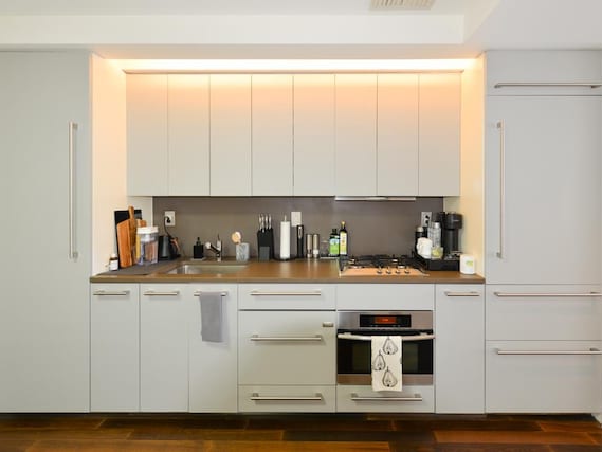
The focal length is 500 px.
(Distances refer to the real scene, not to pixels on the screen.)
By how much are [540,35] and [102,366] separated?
120 inches

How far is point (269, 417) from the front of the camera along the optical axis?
9.92ft

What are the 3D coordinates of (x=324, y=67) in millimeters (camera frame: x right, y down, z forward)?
(150, -1023, 3238)

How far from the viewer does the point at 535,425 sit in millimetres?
2909

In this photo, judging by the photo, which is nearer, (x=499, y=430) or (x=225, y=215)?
(x=499, y=430)

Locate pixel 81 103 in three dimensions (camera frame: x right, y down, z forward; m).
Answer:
(-1.27, -0.71, 2.91)

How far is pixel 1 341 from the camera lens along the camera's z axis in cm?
293

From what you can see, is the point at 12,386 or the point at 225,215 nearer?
the point at 12,386

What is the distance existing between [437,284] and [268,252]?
4.17 feet

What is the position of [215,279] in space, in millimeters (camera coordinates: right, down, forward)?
(-499, 314, 2928)

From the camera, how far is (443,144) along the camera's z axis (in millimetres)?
3343

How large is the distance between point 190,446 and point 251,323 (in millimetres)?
721

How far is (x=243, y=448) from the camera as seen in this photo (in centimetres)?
266

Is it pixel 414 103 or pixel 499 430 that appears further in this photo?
pixel 414 103

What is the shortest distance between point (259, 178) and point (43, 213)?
52.2 inches

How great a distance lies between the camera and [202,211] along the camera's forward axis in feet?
12.4

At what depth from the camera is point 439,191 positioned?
335 centimetres

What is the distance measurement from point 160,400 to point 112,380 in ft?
0.99

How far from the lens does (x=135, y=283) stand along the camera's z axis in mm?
2939

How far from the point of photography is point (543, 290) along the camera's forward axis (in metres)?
2.90

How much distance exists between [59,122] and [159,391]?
167 cm
